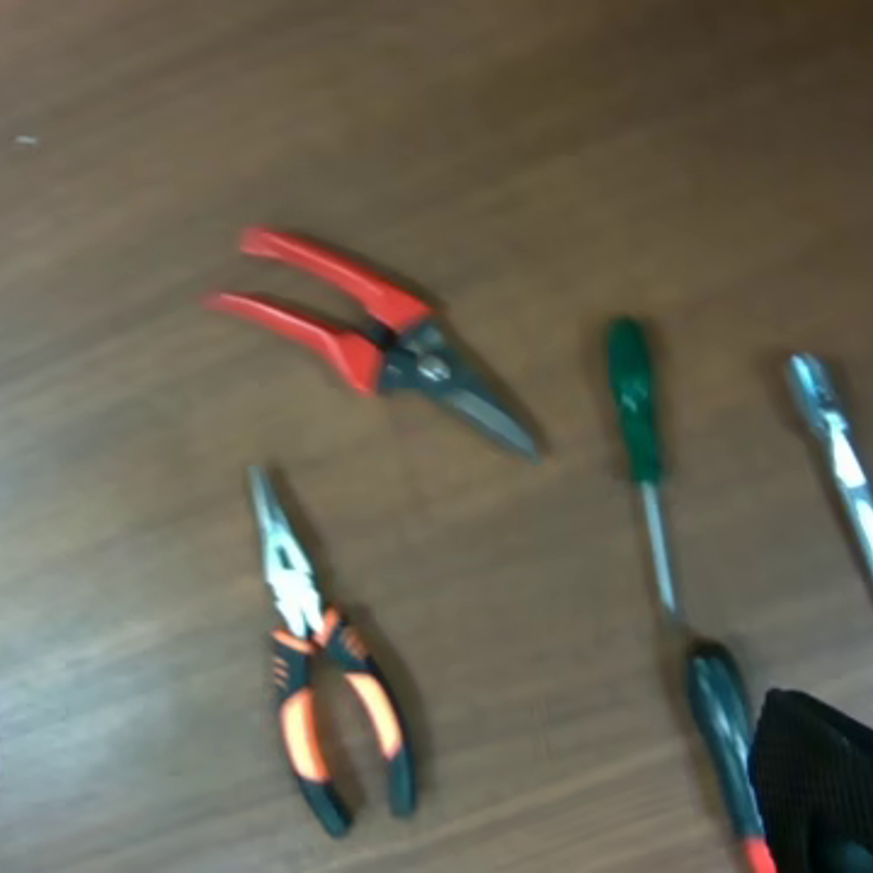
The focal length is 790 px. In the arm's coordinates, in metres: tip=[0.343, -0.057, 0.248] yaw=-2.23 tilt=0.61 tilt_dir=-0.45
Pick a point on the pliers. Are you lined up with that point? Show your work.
Pliers: pixel (394, 355)
Where the gripper would land if lowered straight down: (455, 611)
Offset right in the image ≈ -0.026 m
Offset up in the image ≈ 0.115 m
Image right, in the arm's axes = (cos(yaw), sin(yaw)) = (cos(-2.23), sin(-2.23)) = (-0.612, -0.790)
Image up, in the arm's axes = (-sin(yaw), cos(yaw)) = (0.790, -0.612)
Move = offset right · image right + offset up · image up = -0.026 · (-0.612, -0.790) + 0.115 · (0.790, -0.612) = (0.107, -0.050) m
Goal = tip + move = (0.343, -0.057) + (0.107, -0.050) = (0.450, -0.107) m
Length of the move = √(0.107² + (-0.050)²) = 0.118 m
Lined up (within 0.02 m)? 0.118 ≥ 0.02, so no
